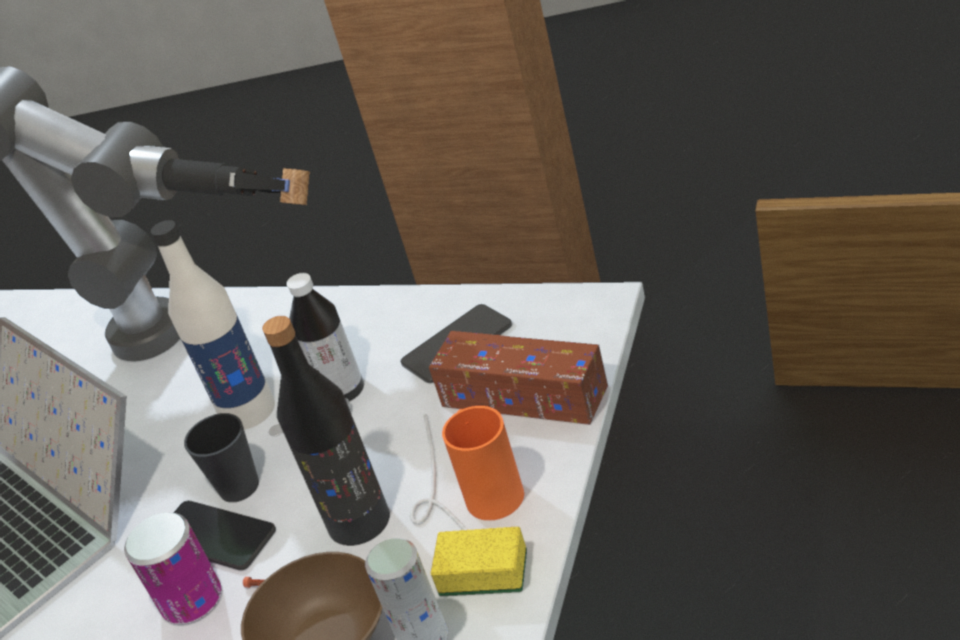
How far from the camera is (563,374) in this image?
4.913 feet

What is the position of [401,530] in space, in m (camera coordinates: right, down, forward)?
(-0.090, 0.241, 1.458)

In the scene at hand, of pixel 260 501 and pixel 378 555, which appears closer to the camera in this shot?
pixel 378 555

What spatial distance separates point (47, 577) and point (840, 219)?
1618mm

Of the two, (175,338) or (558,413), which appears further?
(175,338)

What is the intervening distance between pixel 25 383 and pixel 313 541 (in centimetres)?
46.6

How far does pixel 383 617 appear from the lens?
136.4 centimetres

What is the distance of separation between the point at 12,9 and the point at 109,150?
320.0 cm

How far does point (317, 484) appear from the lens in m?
1.398

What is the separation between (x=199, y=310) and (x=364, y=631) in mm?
453

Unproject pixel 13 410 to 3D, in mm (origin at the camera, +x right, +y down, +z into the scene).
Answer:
(-617, 120, 1681)

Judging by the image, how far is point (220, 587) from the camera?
1441 mm

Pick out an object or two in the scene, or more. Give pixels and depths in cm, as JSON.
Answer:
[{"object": "bottle", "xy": [325, 443], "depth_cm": 135.9}]

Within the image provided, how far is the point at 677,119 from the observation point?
12.257 ft

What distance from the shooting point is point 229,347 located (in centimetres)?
158.8

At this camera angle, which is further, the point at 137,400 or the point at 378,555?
the point at 137,400

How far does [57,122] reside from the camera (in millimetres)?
1638

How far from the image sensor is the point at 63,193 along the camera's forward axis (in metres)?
1.701
